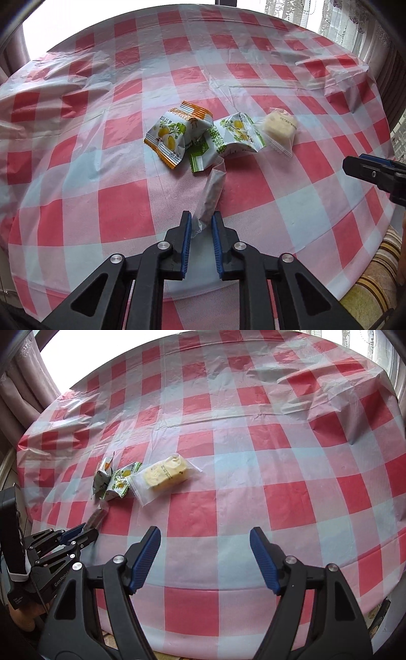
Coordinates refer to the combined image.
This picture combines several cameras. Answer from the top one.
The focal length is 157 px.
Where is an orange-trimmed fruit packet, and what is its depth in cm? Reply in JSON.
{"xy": [178, 133], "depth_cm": 13.9}
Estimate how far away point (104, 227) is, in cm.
12.0
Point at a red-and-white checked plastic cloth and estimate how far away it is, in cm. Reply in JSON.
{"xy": [121, 203], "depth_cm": 13.3}
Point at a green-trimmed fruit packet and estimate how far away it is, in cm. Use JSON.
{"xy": [228, 139], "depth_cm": 13.9}
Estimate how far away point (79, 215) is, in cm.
12.4
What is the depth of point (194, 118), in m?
0.14
